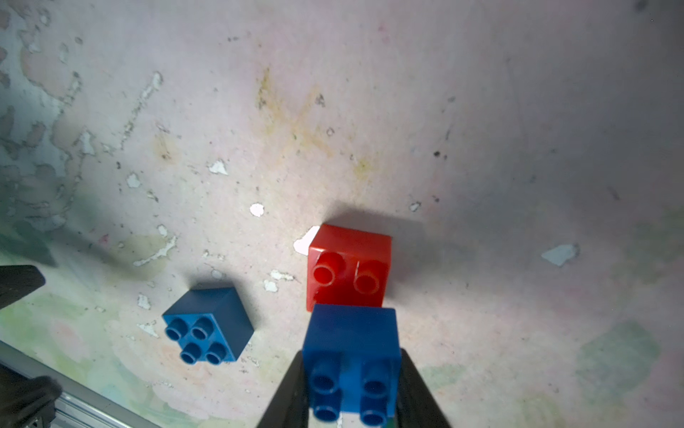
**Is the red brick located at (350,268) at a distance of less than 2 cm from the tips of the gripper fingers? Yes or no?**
No.

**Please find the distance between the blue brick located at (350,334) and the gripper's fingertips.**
Around 0.021 m to the blue brick located at (350,334).

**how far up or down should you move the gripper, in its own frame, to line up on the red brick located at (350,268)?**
The up/down move of the end effector in its own frame that lines it up with the red brick located at (350,268) is 0.032 m up.

